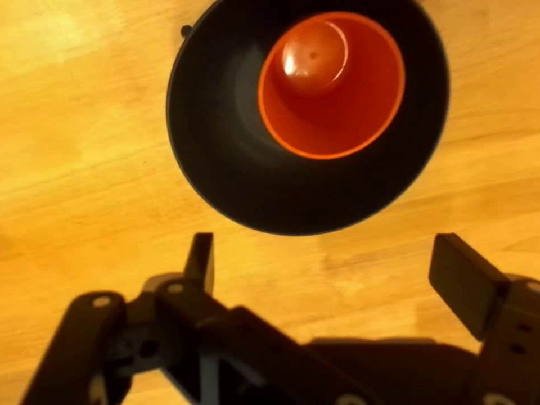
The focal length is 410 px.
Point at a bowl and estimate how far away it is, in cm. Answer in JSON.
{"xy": [291, 197], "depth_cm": 32.9}
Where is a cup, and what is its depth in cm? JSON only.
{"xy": [337, 113], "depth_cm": 28.9}
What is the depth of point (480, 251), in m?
0.400
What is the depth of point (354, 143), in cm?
26.4
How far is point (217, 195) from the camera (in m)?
0.313
